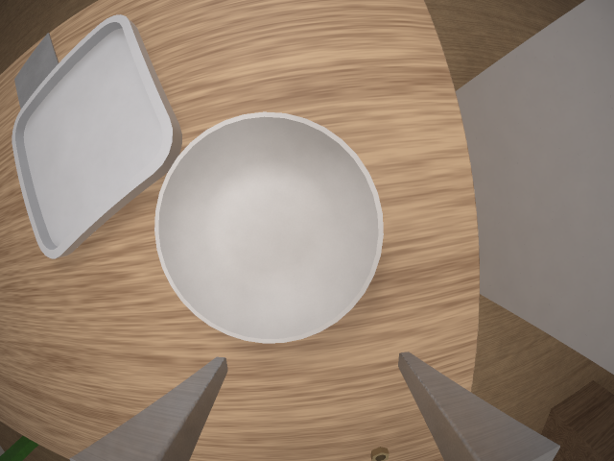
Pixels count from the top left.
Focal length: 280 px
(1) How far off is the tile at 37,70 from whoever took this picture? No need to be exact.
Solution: It's 17 centimetres away.
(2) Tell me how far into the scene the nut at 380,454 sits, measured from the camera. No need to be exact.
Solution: Its depth is about 20 centimetres.
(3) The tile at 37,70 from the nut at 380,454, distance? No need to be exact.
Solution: Close to 54 centimetres.
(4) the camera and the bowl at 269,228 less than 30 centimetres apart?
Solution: yes
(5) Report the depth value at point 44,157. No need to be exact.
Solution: I'd say 18 centimetres.
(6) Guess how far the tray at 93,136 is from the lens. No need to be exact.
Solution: It's roughly 18 centimetres from the lens.
